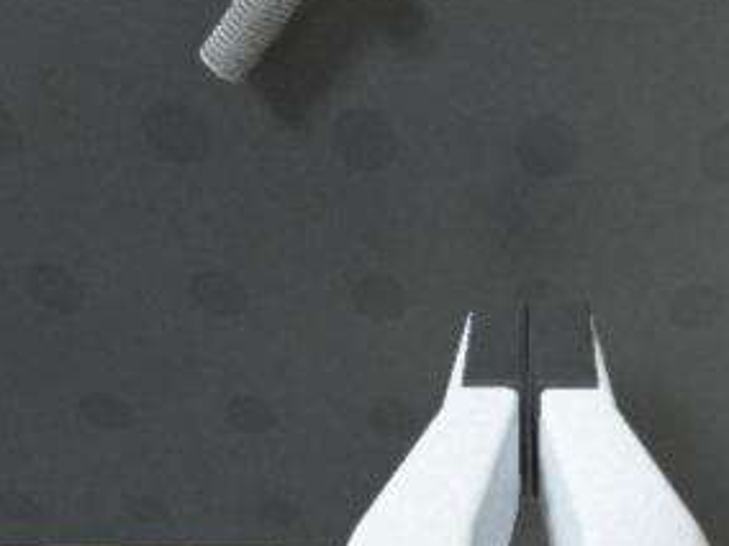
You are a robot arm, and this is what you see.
From the camera's point of view, is the point at [532, 278] more than 6 cm away? (yes/no) yes
How much distance separates the camera from the point at [524, 183]? In centimeters, please. Digits only. 12.2
Please estimate how far the point at [532, 278] lies from the point at [394, 196]. In centimeters, please. Digits only. 3.4
How far does the camera sit from the point at [394, 196]? In centimeters, please. Digits only. 13.0
